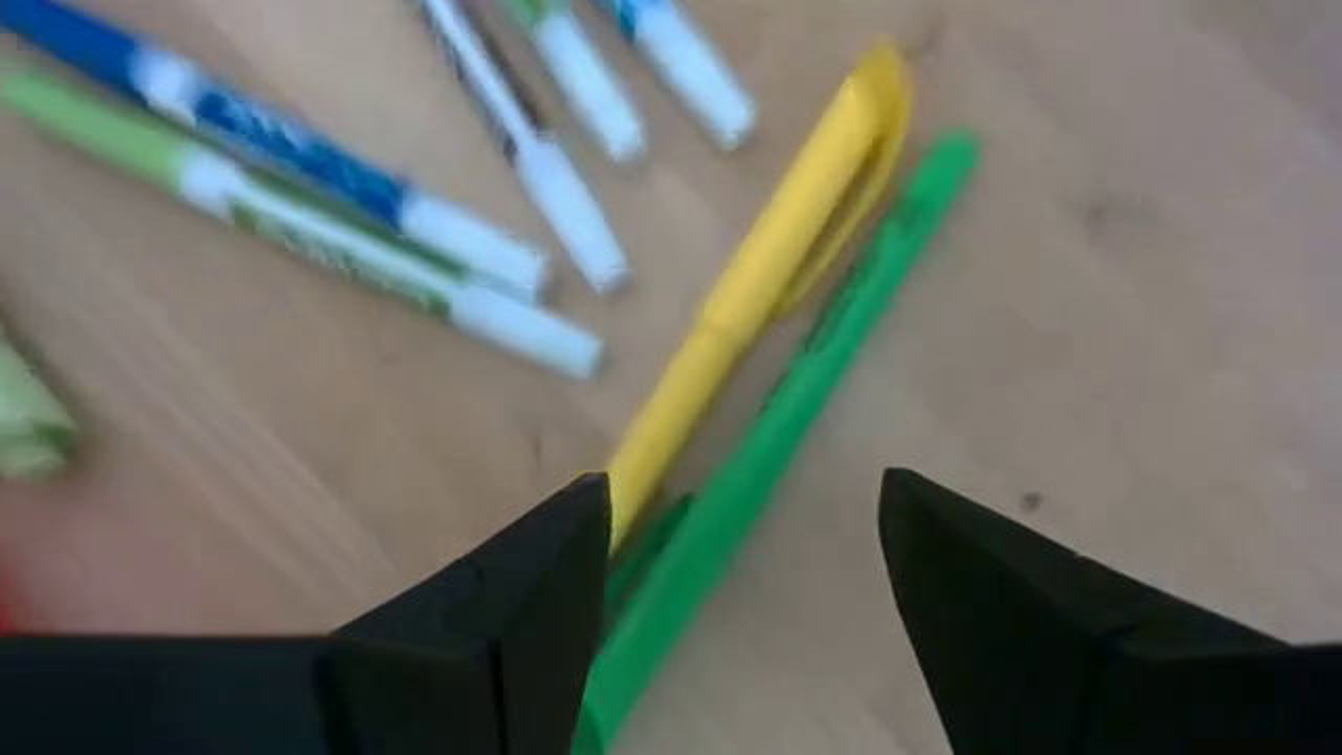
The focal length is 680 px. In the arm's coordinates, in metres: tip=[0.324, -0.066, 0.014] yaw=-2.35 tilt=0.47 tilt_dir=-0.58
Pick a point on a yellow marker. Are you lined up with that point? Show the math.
Yellow marker: at (766, 273)
Where the gripper would land: (742, 491)
Gap right in the image ≈ 0.004 m
Gap up in the image ≈ 0.040 m
Image right, in the arm's axes = (cos(yaw), sin(yaw)) = (cos(-2.35), sin(-2.35)) = (-0.703, -0.711)
Image up, in the arm's axes = (-sin(yaw), cos(yaw)) = (0.711, -0.703)
Move = gap right · image right + gap up · image up = 0.004 · (-0.703, -0.711) + 0.040 · (0.711, -0.703) = (0.026, -0.031) m
Goal = tip + move = (0.324, -0.066) + (0.026, -0.031) = (0.350, -0.097) m
Length of the move = √(0.026² + (-0.031)²) = 0.040 m
Lined up (within 0.02 m)? 0.040 ≥ 0.02, so no
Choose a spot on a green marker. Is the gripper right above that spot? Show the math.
Green marker: at (808, 399)
Where the gripper would land: (742, 491)
Gap right in the image ≈ 0.011 m
Gap up in the image ≈ 0.017 m
Image right, in the arm's axes = (cos(yaw), sin(yaw)) = (cos(-2.35), sin(-2.35)) = (-0.703, -0.711)
Image up, in the arm's axes = (-sin(yaw), cos(yaw)) = (0.711, -0.703)
Move = gap right · image right + gap up · image up = 0.011 · (-0.703, -0.711) + 0.017 · (0.711, -0.703) = (0.004, -0.020) m
Goal = tip + move = (0.324, -0.066) + (0.004, -0.020) = (0.328, -0.086) m
Length of the move = √(0.004² + (-0.020)²) = 0.02040 m
Lined up (within 0.02 m)? 0.02040 ≥ 0.02, so no
